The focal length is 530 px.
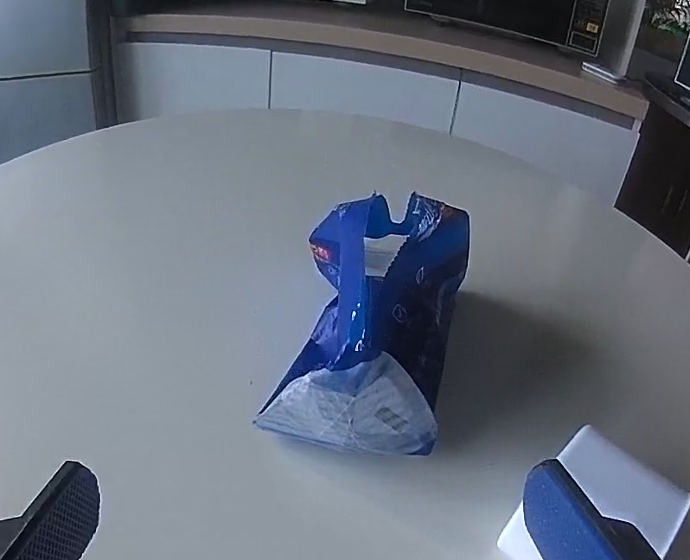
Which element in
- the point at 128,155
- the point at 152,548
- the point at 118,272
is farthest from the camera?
the point at 128,155

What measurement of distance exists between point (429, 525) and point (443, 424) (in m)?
0.060

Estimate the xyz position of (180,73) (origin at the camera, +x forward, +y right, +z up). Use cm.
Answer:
(110.1, -36.5, 47.6)

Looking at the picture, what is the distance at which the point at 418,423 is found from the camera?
230 millimetres

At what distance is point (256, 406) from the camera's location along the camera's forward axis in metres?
0.258

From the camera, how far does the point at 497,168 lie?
528 millimetres

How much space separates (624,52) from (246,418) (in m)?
1.186

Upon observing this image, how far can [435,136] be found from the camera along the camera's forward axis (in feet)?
1.887

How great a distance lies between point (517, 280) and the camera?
37.0 centimetres

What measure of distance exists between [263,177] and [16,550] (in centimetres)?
41.0

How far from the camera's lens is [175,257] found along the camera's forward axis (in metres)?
0.350

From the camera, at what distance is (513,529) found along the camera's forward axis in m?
0.192

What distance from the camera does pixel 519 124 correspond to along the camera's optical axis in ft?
3.298

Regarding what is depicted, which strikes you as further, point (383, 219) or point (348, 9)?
point (348, 9)

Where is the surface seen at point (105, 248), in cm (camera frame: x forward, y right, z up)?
(35.3, -17.1, 2.5)

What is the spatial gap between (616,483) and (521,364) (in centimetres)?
13.3

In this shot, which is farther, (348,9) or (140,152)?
(348,9)

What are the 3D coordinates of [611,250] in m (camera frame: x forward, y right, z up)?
(0.428, 0.236, 0.030)

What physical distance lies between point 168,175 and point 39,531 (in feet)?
1.336

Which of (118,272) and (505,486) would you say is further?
(118,272)

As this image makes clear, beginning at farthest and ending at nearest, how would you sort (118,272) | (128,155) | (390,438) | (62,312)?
(128,155) > (118,272) > (62,312) > (390,438)

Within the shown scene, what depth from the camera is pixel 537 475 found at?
102 mm

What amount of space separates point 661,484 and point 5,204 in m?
0.497
